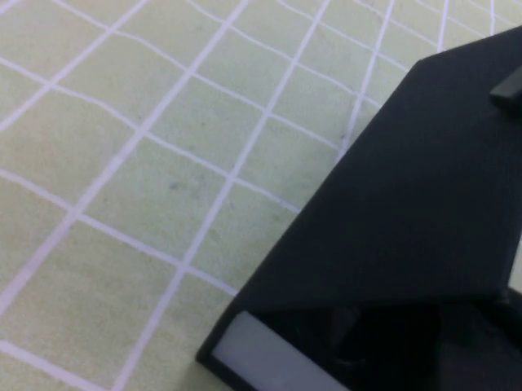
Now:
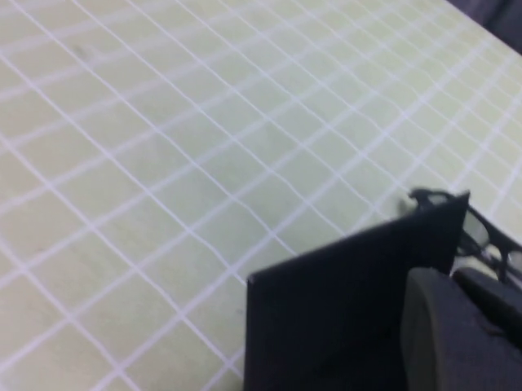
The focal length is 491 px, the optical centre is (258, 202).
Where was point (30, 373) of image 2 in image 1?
out of view
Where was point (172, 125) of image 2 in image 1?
out of view
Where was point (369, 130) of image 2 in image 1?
out of view
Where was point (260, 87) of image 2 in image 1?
out of view
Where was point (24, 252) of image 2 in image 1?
out of view
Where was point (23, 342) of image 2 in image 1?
out of view
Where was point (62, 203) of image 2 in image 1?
out of view
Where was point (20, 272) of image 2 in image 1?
out of view
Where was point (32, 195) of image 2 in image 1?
out of view
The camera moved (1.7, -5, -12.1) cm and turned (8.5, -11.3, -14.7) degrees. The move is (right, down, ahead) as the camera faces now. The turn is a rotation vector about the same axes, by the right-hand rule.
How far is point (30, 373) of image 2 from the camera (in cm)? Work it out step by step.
In image 1: out of view, so can't triangulate
Depth by eye ≈ 26.1 cm
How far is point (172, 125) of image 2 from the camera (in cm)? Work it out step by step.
In image 1: out of view, so can't triangulate
Depth by eye ≈ 41.1 cm
